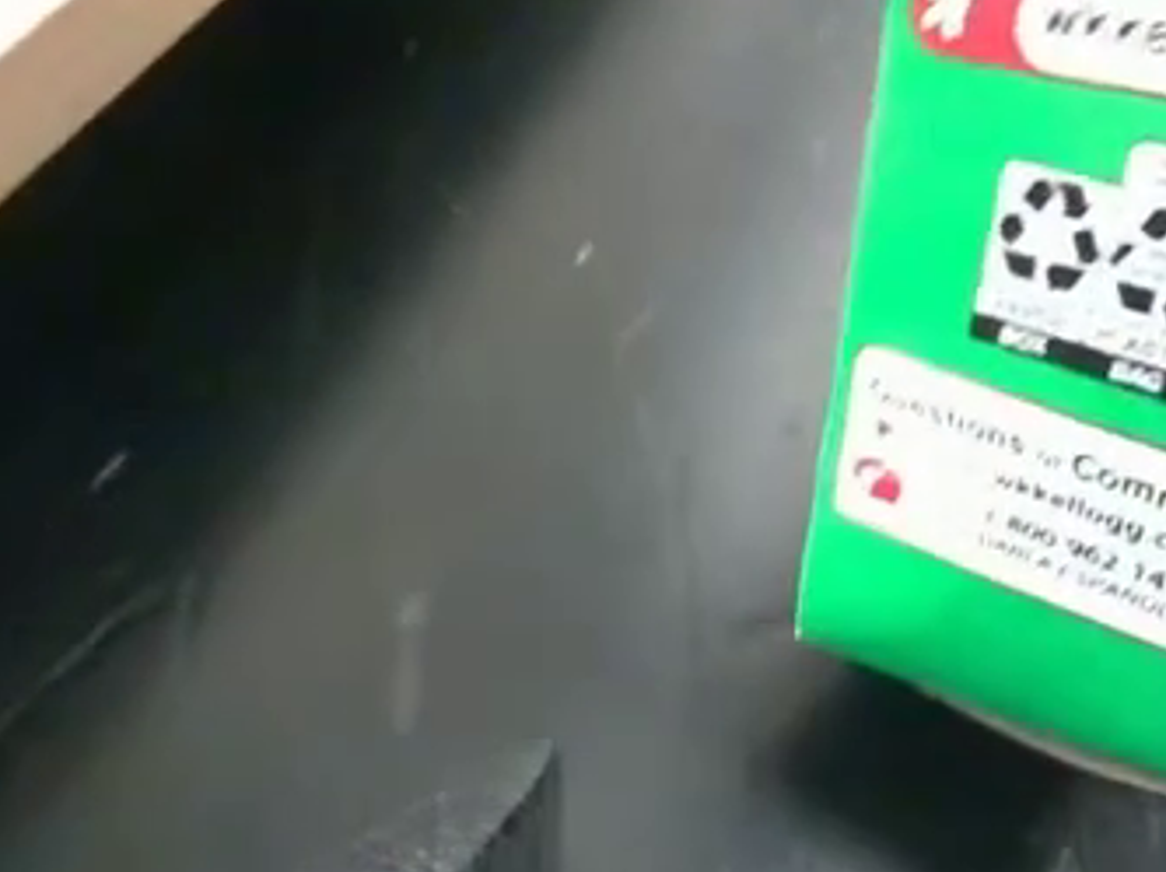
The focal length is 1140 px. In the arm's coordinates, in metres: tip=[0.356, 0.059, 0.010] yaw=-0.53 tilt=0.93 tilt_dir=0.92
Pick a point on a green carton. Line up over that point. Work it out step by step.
Green carton: pixel (1129, 337)
Going straight down, the gripper lands at: (791, 849)
Error right in the picture ≈ 0.013 m
Error up in the picture ≈ 0.016 m
Picture right, in the arm's axes = (cos(yaw), sin(yaw)) = (cos(-0.53), sin(-0.53)) = (0.863, -0.506)
Picture up, in the arm's axes = (-sin(yaw), cos(yaw)) = (0.506, 0.863)
Move = error right × picture right + error up × picture up = 0.013 × (0.863, -0.506) + 0.016 × (0.506, 0.863) = (0.019, 0.007) m
New position = tip + move = (0.356, 0.059) + (0.019, 0.007) = (0.375, 0.066) m
Distance to move = √(0.019² + 0.007²) = 0.02025 m
Lined up to begin with (within 0.02 m)? 0.02025 ≥ 0.02, so no
